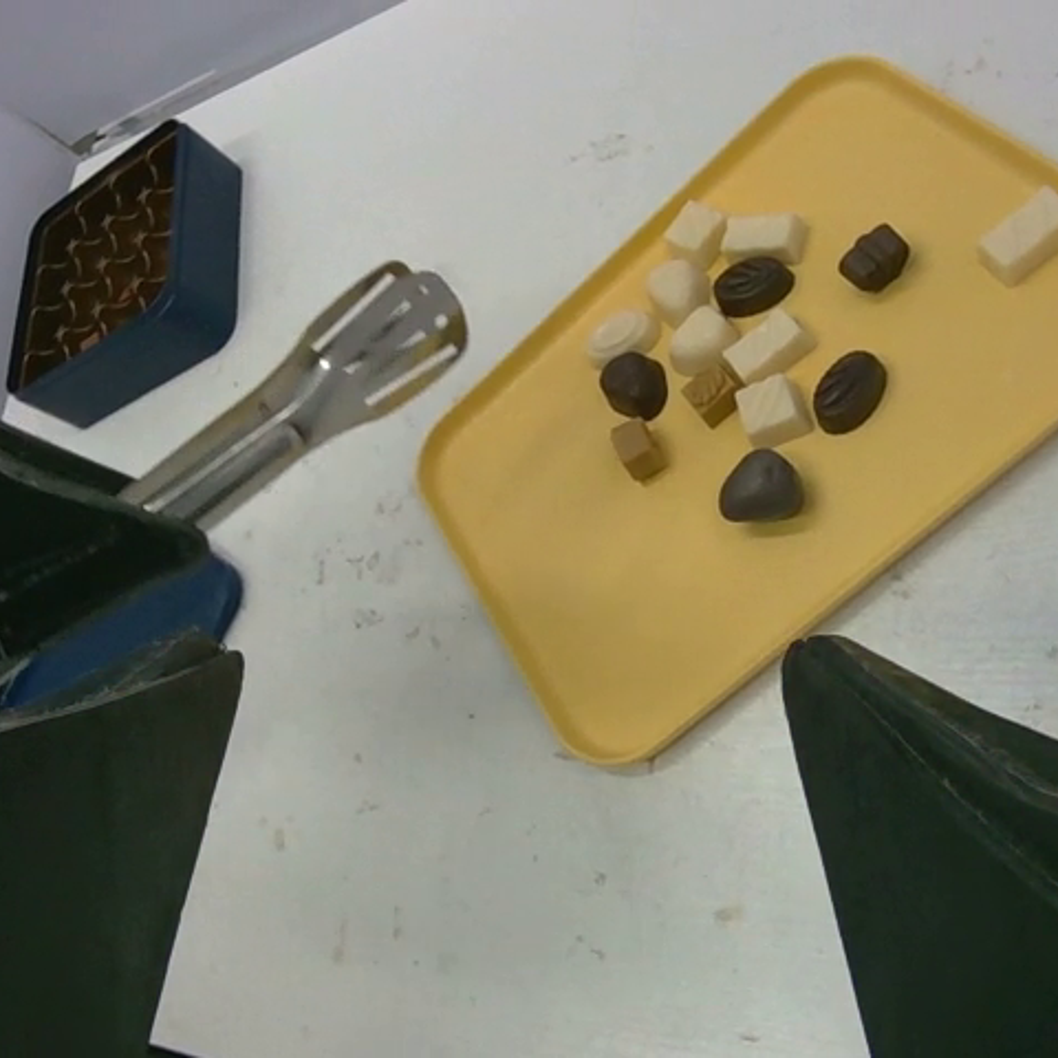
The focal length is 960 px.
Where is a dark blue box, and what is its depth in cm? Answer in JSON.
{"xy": [131, 252], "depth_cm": 70.8}
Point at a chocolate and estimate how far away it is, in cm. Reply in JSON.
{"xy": [754, 285], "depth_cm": 43.5}
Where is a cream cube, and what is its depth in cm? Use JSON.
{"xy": [774, 342], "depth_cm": 41.7}
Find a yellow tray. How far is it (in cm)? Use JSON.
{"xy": [651, 600], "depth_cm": 42.4}
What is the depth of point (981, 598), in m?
0.35
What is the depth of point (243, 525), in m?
0.60
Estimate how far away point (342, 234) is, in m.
0.65
